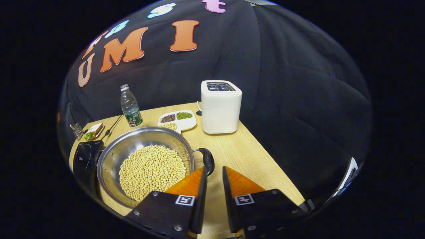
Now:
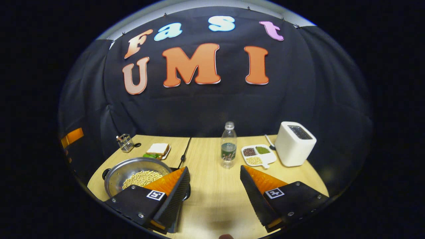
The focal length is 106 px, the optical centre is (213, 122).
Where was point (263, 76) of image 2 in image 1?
[190, 43]
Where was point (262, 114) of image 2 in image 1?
[191, 81]
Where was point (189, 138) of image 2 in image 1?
[121, 116]
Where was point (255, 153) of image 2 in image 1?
[173, 119]
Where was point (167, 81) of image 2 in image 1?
[103, 67]
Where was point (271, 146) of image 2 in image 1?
[198, 111]
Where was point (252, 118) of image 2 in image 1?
[180, 86]
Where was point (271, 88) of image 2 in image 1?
[201, 53]
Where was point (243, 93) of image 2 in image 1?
[166, 62]
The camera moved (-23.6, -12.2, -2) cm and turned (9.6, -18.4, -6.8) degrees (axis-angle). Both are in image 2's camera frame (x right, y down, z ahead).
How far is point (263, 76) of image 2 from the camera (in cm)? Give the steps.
In image 1: (190, 43)
Lens distortion: too large to triangulate
Depth by eye ~ 56.0 cm
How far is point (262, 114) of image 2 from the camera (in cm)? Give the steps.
In image 1: (191, 81)
Lens distortion: too large to triangulate
Depth by eye ~ 66.2 cm
